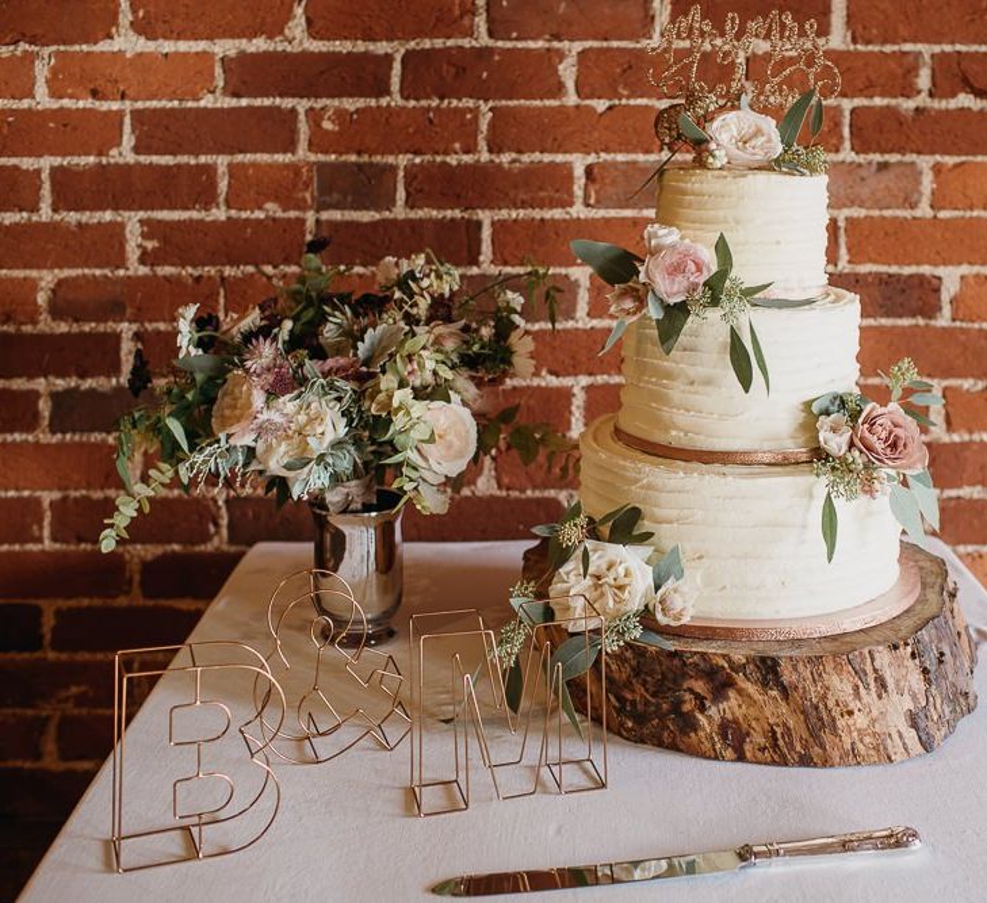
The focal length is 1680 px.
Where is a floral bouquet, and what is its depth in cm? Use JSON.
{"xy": [340, 390], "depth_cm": 159.6}
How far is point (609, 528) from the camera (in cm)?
152.3
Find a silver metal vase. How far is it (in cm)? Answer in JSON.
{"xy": [362, 565], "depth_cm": 167.4}
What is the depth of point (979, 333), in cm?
201.9
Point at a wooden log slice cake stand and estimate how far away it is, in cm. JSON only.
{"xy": [800, 685], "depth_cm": 144.4}
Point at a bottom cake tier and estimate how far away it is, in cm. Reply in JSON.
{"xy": [748, 530], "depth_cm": 148.6}
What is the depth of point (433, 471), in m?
1.623
